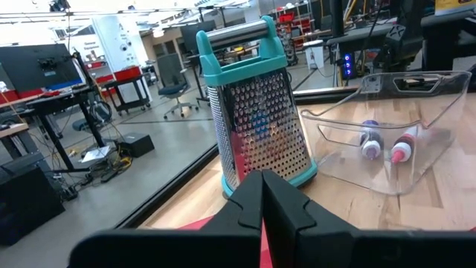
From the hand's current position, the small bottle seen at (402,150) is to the right.
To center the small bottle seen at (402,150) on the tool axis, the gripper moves 23.7 cm right and 8.8 cm down.
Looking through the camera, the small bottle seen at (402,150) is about 36.3 cm away.
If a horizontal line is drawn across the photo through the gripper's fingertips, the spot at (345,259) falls below it.
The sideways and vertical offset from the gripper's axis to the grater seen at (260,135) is 1.8 cm right and 5.7 cm down.
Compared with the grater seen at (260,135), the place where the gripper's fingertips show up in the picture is lower.
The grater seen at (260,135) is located 22.5 cm from the end effector's fingertips.
